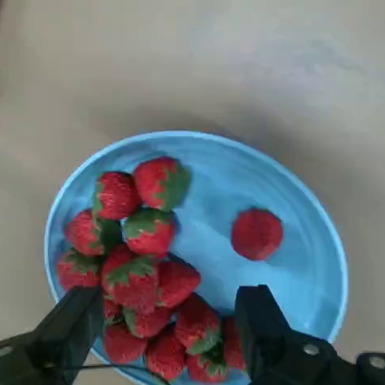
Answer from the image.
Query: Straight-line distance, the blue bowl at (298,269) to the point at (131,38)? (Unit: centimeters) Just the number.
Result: 17.9
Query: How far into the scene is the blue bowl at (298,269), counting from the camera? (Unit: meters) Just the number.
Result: 0.202
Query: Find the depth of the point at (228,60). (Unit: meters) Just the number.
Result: 0.179
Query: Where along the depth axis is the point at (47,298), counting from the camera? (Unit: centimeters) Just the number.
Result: 26.1
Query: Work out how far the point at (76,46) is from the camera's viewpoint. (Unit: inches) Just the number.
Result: 7.6
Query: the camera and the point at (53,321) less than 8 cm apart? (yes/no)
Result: no
